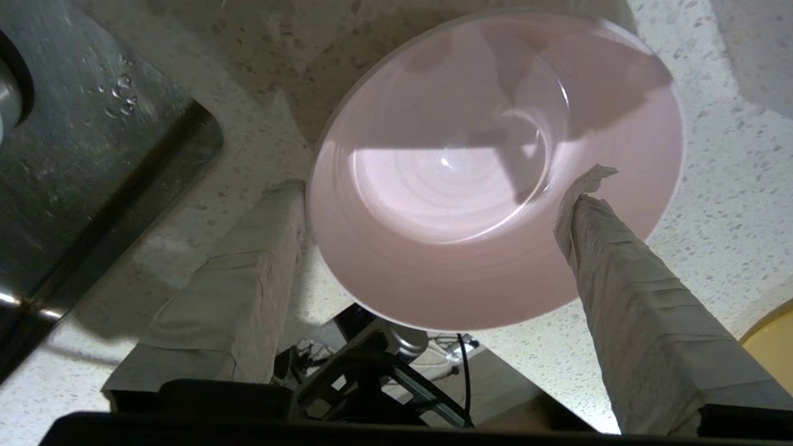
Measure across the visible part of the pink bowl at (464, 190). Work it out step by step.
True size ≈ 11.7 cm
Edge pixels: (347, 291), (640, 41)
Apparent size = √((640 - 347)² + (291 - 41)²) = 385 px
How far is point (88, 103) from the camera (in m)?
0.352
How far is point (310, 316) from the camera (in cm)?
22.3
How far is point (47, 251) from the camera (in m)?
0.442
